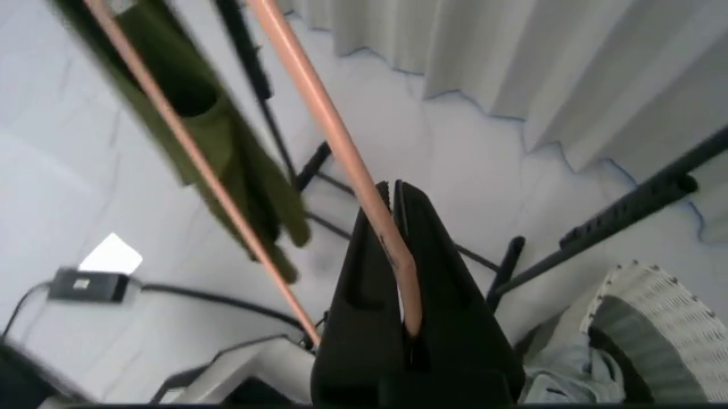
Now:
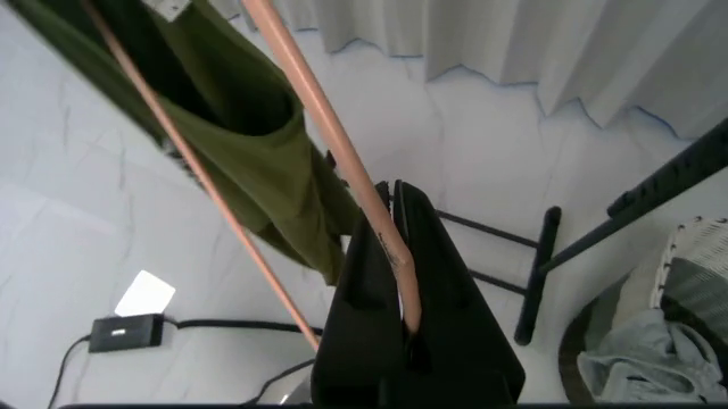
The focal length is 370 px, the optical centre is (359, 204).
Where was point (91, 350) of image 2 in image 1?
[50, 296]
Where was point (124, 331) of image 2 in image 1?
[87, 283]
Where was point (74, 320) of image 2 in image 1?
[38, 266]
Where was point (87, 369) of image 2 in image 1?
[42, 314]
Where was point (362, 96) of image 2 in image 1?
[361, 101]
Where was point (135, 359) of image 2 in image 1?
[94, 313]
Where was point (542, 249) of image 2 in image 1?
[501, 273]
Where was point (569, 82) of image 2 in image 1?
[552, 124]
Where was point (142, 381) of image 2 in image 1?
[96, 335]
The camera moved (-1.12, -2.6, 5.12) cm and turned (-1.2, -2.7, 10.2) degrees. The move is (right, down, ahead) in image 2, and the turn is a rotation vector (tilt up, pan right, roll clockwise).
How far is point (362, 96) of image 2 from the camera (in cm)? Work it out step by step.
Match in image 1: (361, 101)
Lens distortion: small
Corrected for the turn = (361, 101) rotated by (1.2, 2.7, -10.2) degrees = (359, 92)
Disparity in y = 92 − 96 = -4 px, too small to triangulate
Estimated depth ≈ 135.2 cm
